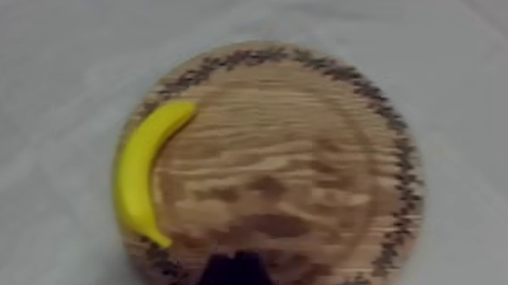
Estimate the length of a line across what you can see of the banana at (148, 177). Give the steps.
Real size ≈ 12.4 cm
Edges: (139, 232), (162, 106)
Apparent size = √((162 - 139)² + (232 - 106)²) = 128 px
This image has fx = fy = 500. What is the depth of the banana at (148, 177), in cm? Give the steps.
Depth = focal length × real size / apparent size = 500 × 12.4 / 128 = 48.4 cm
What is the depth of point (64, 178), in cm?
47.2
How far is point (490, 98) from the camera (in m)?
0.53
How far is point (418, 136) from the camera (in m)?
0.51
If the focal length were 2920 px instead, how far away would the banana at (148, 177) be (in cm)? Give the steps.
Depth = focal length × real size / apparent size = 2920 × 12.4 / 128 = 282.9 cm
